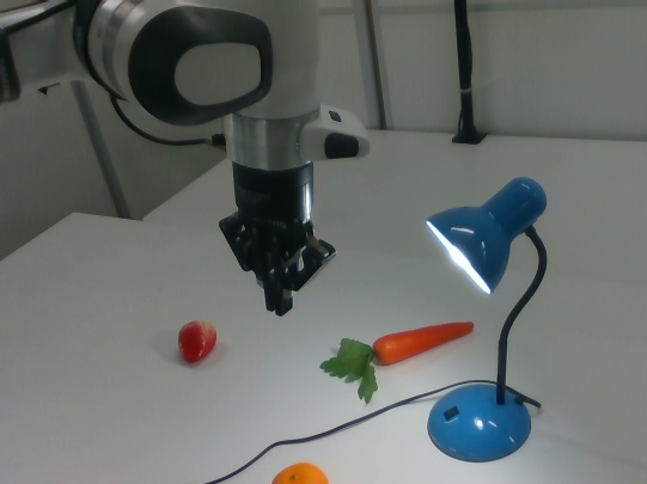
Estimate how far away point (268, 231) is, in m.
0.709
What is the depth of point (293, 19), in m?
0.571
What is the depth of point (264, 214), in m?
0.667
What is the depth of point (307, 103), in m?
0.621
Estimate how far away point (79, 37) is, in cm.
56.9
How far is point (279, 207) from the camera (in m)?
0.664
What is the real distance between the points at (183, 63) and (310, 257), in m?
0.238
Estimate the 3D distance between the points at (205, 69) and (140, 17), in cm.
5.6
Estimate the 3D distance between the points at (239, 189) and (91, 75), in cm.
15.4
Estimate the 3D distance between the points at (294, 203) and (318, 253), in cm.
5.6
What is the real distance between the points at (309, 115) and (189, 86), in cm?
12.4
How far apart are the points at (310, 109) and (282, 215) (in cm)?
10.2
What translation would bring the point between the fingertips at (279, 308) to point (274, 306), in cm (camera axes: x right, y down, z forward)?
-0.5, -0.3, -0.2
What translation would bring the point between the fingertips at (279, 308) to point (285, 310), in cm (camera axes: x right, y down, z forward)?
0.8, 0.1, -1.5
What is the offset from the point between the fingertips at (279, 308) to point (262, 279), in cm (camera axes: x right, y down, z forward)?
-1.3, -3.2, -2.8
